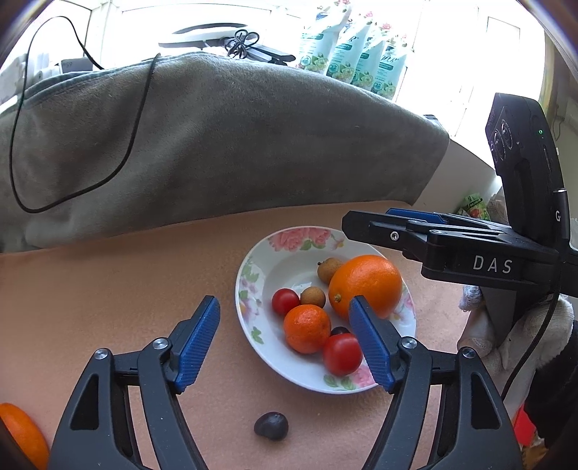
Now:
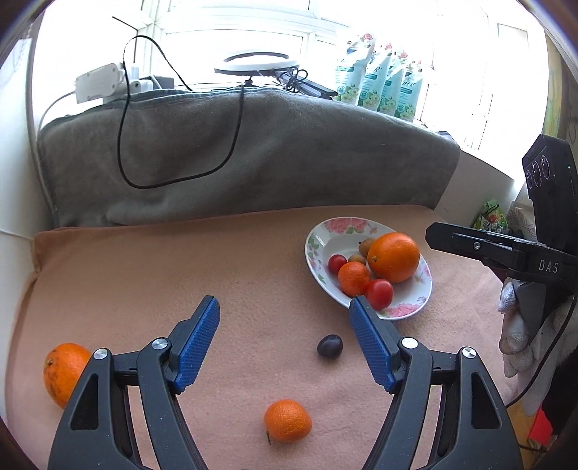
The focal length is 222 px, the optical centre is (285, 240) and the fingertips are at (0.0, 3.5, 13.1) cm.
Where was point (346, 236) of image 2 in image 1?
[301, 254]
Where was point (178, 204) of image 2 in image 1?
[83, 222]
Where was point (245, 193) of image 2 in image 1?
[158, 201]
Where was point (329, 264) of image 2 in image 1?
[273, 302]
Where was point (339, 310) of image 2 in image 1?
[278, 381]
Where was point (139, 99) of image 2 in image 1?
[30, 95]
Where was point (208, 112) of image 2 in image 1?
[105, 95]
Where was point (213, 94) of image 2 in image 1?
[116, 71]
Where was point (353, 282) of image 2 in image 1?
[305, 341]
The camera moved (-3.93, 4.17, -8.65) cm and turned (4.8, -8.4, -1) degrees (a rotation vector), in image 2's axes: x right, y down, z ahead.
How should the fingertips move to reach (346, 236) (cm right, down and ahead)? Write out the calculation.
Same point in image 1: (301, 254)
Lens distortion: small
Without the rotation = (301, 254) rotated by (-4.8, 8.4, 1) degrees = (334, 274)
Shift in y = 274 − 236 = 38 px
Pixels from centre = 274 − 240 = 34 px
Depth = (focal length × move down − pixels from centre × move ahead) ÷ shift = (222 × 4.17 − 34 × (-8.65)) ÷ 38 = (925.74 − (-294.1)) ÷ 38 = 1219.84 ÷ 38 = 32.1 cm
Right of the camera ≈ 9.1 cm
Down from the camera ≈ -0.6 cm
From the fingertips = (right, down, depth) − fingertips = (9.1, -0.6, 32.1) − (0.0, 3.5, 13.1) = (9.1, -4.1, 19.0) cm
Would the fingertips close on that exact spot? no
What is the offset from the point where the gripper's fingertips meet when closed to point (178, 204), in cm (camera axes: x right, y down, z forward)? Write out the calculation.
Same point in image 1: (83, 222)
Lens distortion: too large to triangulate
Estimated depth ≈ 28.0 cm
Right of the camera ≈ -14.8 cm
Down from the camera ≈ -5.0 cm
From the fingertips = (right, down, depth) − fingertips = (-14.8, -5.0, 28.0) − (0.0, 3.5, 13.1) = (-14.8, -8.5, 14.9) cm
Would the fingertips close on that exact spot? no
